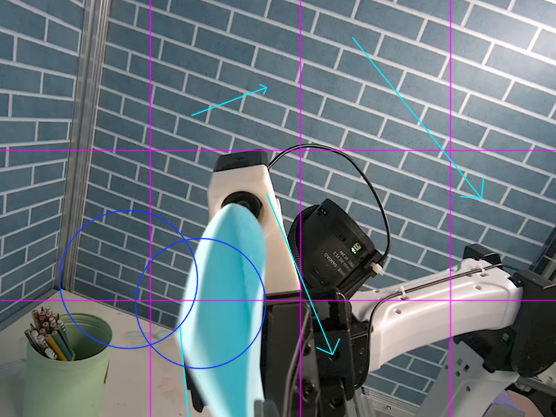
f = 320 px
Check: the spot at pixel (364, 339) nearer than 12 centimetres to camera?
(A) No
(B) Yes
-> A
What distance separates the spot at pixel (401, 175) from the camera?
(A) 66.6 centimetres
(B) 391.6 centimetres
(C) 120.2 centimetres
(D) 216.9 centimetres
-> A
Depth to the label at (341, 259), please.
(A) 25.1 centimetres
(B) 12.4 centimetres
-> A
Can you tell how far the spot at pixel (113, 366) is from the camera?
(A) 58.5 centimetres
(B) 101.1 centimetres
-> A
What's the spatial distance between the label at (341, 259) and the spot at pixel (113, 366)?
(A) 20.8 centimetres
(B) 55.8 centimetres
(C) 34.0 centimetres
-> B
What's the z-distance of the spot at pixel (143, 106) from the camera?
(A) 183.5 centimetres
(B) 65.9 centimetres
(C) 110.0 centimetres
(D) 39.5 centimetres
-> B
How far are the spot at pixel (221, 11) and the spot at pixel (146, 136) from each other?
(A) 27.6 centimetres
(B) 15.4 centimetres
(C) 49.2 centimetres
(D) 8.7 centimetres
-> A
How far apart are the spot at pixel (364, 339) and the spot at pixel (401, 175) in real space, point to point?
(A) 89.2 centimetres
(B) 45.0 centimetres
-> B
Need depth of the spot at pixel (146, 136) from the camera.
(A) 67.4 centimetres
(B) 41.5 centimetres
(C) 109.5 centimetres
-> A
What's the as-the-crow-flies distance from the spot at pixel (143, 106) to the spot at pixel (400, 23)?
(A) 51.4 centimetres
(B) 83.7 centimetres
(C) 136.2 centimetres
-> A
